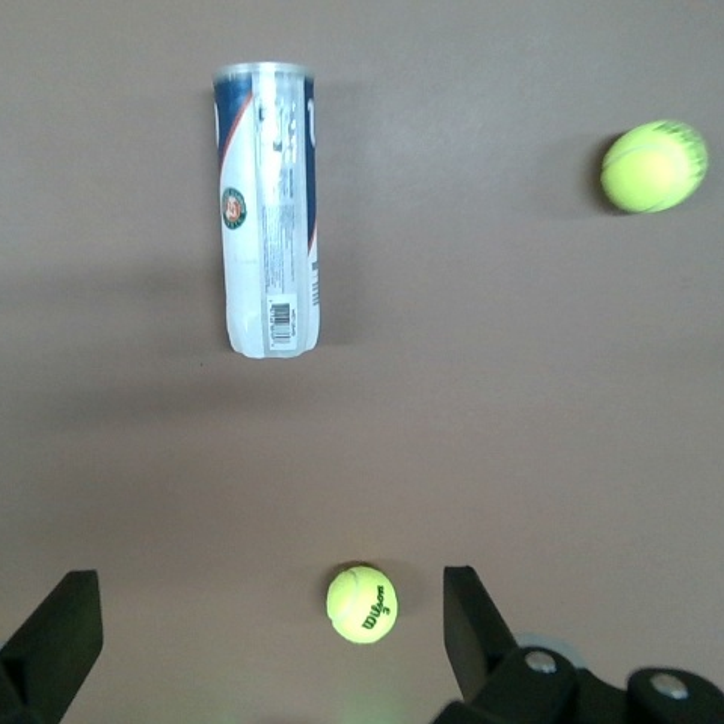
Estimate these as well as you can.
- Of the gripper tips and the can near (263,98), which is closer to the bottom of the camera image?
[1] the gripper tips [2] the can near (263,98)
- 1
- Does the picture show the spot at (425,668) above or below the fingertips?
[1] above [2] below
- 2
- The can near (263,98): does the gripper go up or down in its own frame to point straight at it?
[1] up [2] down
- 1
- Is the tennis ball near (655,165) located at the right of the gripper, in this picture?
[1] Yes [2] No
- 1
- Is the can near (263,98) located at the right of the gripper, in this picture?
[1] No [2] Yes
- 1
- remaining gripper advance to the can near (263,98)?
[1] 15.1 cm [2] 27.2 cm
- 2
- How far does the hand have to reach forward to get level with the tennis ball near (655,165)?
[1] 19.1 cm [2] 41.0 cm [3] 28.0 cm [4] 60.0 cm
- 3
